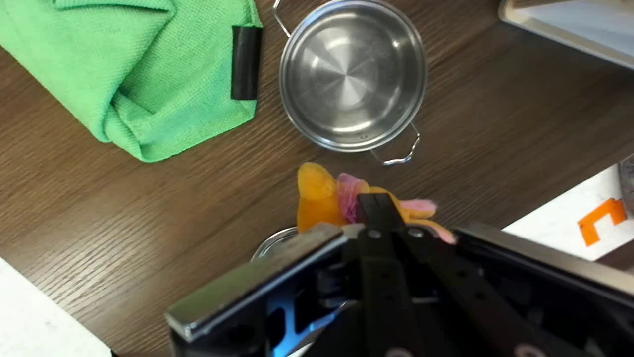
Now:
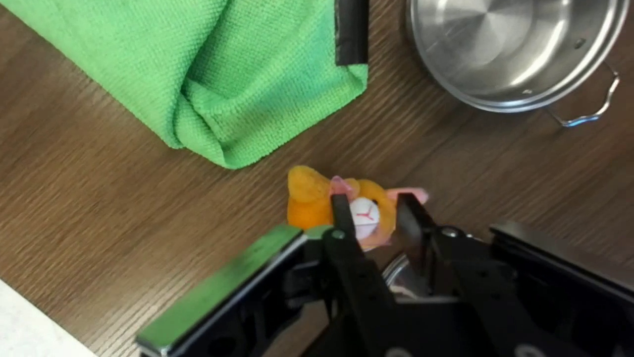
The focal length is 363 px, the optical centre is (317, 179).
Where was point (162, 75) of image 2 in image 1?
[96, 92]
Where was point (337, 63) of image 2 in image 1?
[231, 97]
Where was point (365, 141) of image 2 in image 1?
[252, 153]
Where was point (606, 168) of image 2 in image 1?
[420, 192]
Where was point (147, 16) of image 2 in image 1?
[87, 48]
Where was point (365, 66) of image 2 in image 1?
[253, 101]
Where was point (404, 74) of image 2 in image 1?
[283, 109]
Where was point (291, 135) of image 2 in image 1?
[196, 142]
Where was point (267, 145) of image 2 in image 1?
[177, 146]
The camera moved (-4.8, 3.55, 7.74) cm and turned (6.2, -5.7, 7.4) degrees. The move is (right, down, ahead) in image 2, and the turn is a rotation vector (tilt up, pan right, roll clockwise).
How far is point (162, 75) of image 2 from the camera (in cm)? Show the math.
Same point in image 1: (96, 92)
Lens distortion: small
Without the rotation = (96, 92) rotated by (-6.2, 5.7, -7.4) degrees = (140, 161)
Disparity in y = 161 - 75 = 86 px
Pixels from centre = 161 - 179 = -18 px
Depth = (focal length · move down - pixels from centre · move ahead) / disparity = (363 · 3.55 - (-18) · 7.74) / 86 = (1288.65 - (-139.32)) / 86 = 1427.97 / 86 = 16.6 cm
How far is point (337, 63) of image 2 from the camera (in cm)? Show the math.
Same point in image 1: (231, 97)
Lens distortion: small
Without the rotation = (231, 97) rotated by (-6.2, 5.7, -7.4) degrees = (262, 148)
Disparity in y = 148 - 63 = 85 px
Pixels from centre = 148 - 179 = -31 px
Depth = (focal length · move down - pixels from centre · move ahead) / disparity = (363 · 3.55 - (-31) · 7.74) / 85 = (1288.65 - (-239.94)) / 85 = 1528.59 / 85 = 18.0 cm
